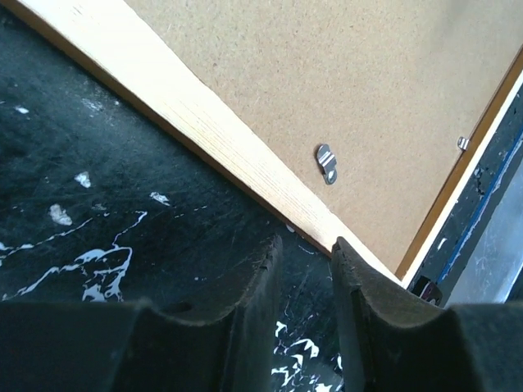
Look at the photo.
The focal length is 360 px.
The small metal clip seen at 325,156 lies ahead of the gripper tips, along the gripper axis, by 38 mm.
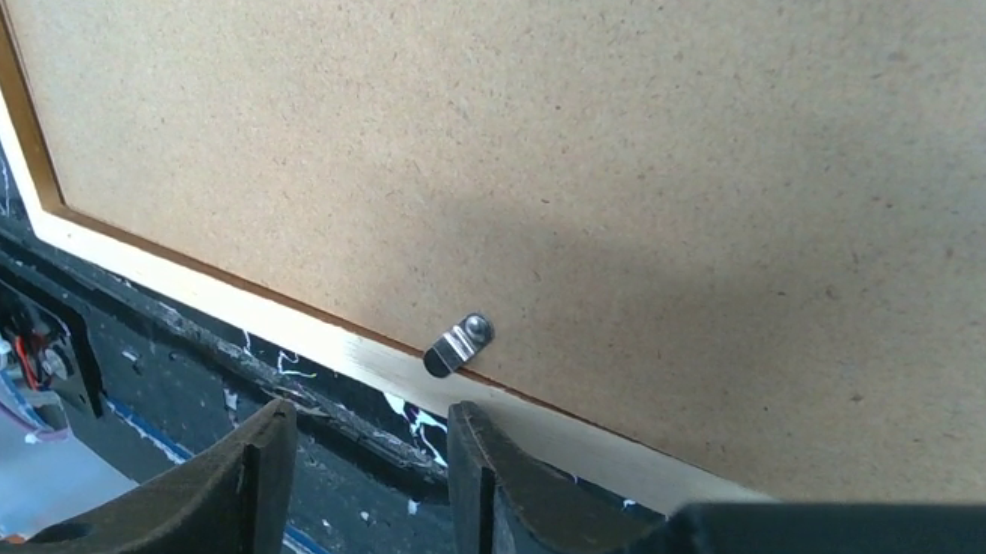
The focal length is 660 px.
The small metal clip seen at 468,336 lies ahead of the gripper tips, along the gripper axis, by 9 mm.
